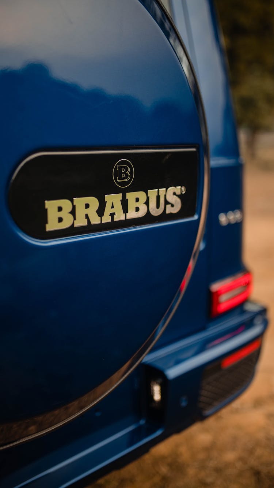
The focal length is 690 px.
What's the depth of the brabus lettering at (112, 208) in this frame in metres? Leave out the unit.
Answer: 1.29
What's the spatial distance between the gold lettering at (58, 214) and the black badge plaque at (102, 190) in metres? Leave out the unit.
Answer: 0.10
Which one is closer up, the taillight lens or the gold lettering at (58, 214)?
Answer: gold lettering
